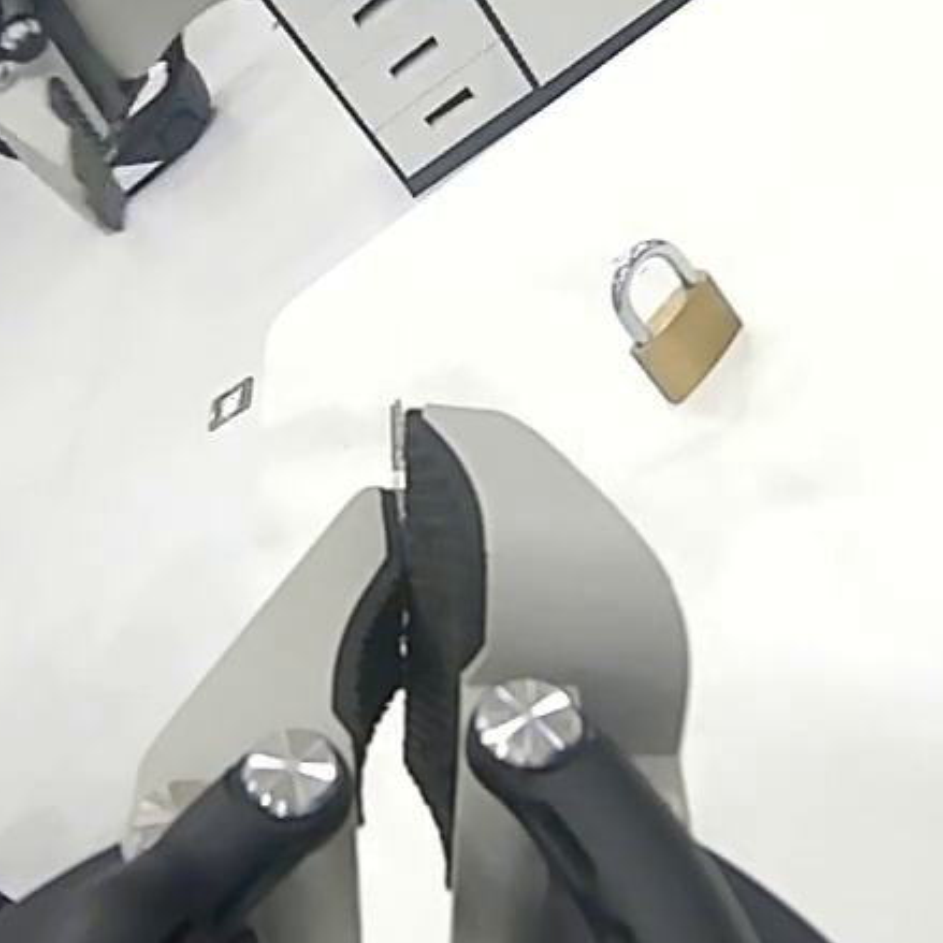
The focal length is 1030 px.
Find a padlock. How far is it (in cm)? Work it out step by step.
Location: (675, 327)
Edge pixels: (632, 350), (708, 274)
Size in the image = √((708 - 632)² + (350 - 274)²) = 107 px
True size ≈ 4.2 cm
Depth = focal length × true size / size in the image = 1030 × 4.2 / 107 = 40.4 cm
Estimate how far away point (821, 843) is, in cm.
26.7
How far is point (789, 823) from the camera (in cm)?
27.7
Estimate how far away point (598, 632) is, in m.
0.10
